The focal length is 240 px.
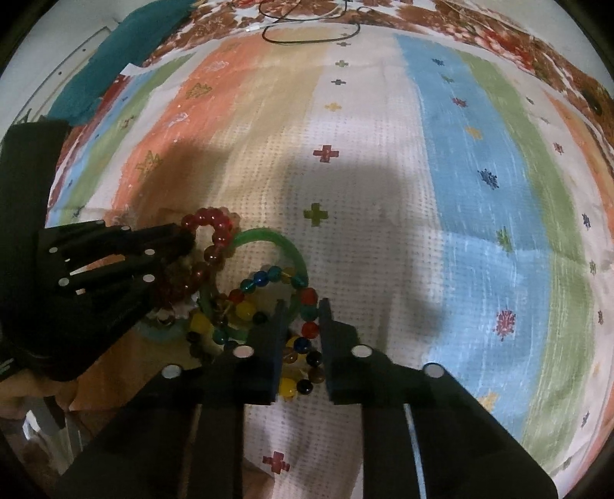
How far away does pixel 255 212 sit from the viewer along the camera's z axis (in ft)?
0.537

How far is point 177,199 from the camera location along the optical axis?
7.17 inches

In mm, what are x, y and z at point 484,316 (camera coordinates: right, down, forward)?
(114, 42, 115)

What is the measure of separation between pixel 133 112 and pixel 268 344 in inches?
16.92

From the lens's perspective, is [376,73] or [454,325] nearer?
[454,325]

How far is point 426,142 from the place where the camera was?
0.165m

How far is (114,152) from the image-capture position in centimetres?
23.1

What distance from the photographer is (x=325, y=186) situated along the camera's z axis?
16.2cm

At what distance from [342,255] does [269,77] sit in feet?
0.772

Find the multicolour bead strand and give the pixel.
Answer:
(260, 278)

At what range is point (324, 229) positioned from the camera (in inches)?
5.96

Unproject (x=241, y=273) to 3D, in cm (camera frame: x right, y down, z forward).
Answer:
(-4.2, 1.5, 15.1)

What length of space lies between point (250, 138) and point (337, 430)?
0.233 meters

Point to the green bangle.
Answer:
(268, 234)

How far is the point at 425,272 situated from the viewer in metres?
0.130

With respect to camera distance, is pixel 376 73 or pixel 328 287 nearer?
pixel 328 287

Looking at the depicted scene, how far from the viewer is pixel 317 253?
0.147m

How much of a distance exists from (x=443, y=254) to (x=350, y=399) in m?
0.109

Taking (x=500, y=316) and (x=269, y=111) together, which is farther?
(x=269, y=111)
